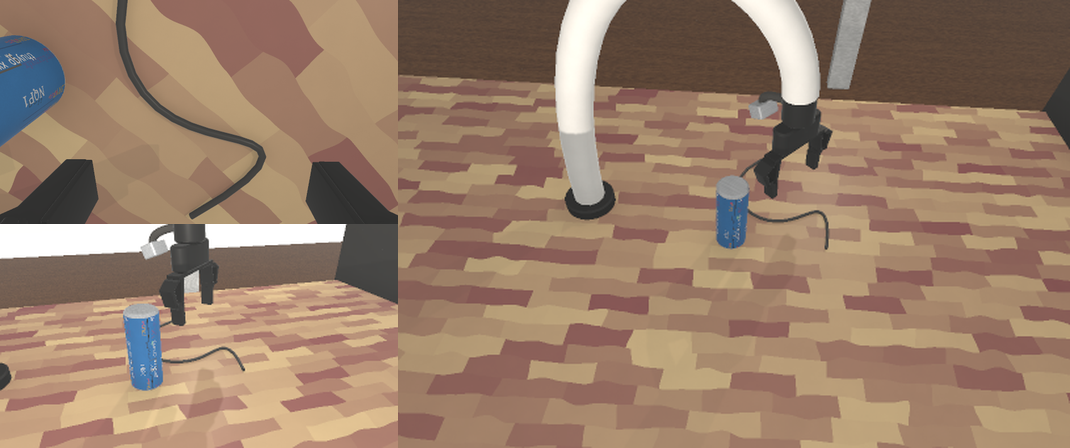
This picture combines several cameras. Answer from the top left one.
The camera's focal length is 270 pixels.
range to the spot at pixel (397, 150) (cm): 21.8
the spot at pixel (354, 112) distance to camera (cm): 20.4
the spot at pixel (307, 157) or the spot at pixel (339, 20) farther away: spot at pixel (307, 157)
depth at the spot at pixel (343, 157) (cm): 22.0
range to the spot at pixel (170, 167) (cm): 21.9
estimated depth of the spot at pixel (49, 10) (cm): 17.1
